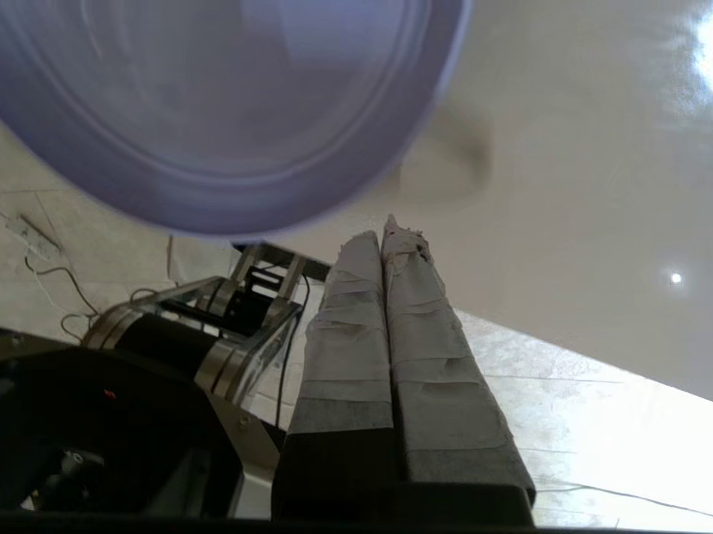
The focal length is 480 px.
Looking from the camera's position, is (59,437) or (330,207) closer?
(330,207)

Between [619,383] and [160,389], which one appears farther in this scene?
[619,383]

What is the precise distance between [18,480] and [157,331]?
19.9 cm

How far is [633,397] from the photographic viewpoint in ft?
4.363

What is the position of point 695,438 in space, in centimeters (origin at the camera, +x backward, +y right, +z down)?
(-136.6, 95.7, 48.7)

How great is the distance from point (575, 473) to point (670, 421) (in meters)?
0.353

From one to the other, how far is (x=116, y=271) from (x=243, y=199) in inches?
61.69

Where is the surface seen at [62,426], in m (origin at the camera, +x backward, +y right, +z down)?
(-0.371, -0.238, 0.129)

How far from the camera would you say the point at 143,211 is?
7.90 inches

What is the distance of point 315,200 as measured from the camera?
18.4cm

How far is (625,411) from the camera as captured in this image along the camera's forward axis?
136.5 cm

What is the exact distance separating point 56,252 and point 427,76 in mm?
1761

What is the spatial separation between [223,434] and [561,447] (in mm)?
1395

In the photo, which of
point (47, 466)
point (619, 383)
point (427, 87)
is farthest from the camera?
point (619, 383)

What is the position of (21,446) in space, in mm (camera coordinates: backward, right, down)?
(-345, -253, 135)

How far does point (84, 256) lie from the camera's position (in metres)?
1.563

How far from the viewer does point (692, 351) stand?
19.2cm

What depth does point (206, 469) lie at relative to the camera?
1.282 ft

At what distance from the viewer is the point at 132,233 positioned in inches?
57.53

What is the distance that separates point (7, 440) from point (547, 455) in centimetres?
154.5

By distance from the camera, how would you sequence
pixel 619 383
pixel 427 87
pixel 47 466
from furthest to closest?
pixel 619 383 → pixel 47 466 → pixel 427 87

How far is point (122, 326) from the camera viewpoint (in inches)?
19.88

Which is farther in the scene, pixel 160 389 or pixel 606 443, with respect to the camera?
pixel 606 443
